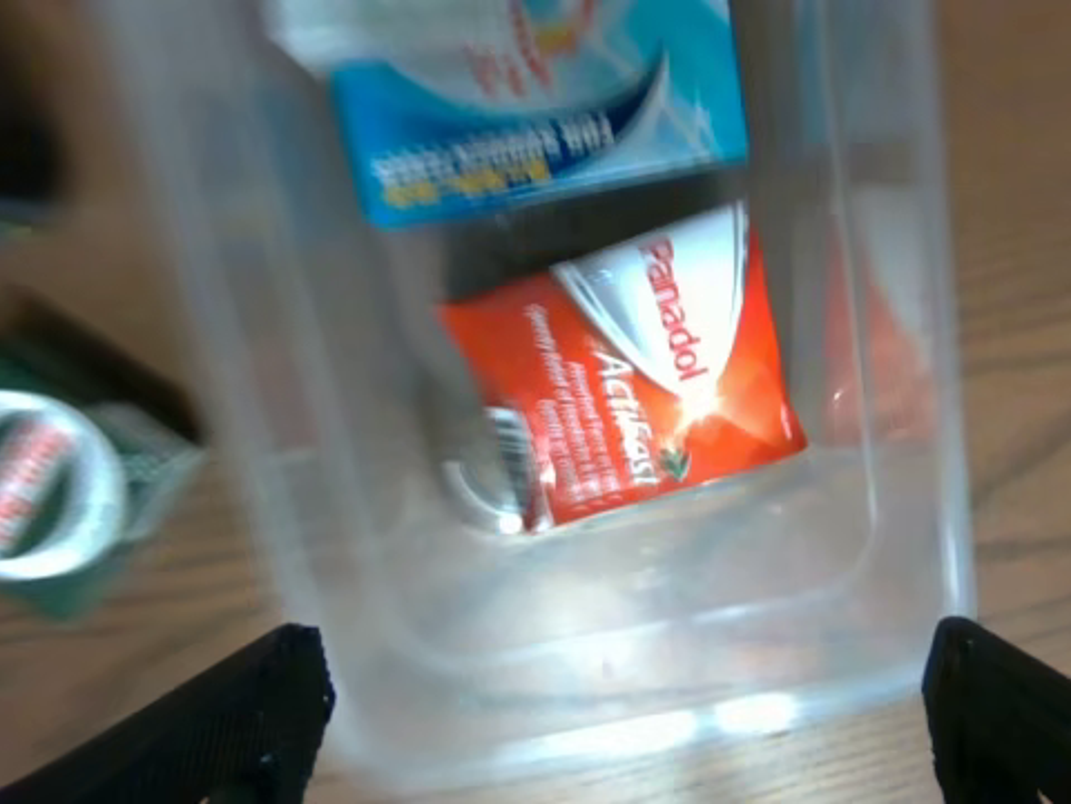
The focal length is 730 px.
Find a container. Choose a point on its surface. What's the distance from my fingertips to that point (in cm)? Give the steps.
Where the fingertips would meet: pixel (600, 660), depth: about 9.5 cm
Container: pixel (724, 613), depth: about 24.8 cm
Ahead = object depth - fingertip depth = 24.8 - 9.5 = 15.3 cm
Right of the fingertips: about 4.1 cm
Down from the fingertips: about 3.8 cm
Distance = sqrt(ahead^2 + right^2 + down^2) = sqrt(15.3^2 + 4.1^2 + 3.8^2) = 16.3 cm
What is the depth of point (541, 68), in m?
0.180
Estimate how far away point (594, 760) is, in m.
0.258
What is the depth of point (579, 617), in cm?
24.6
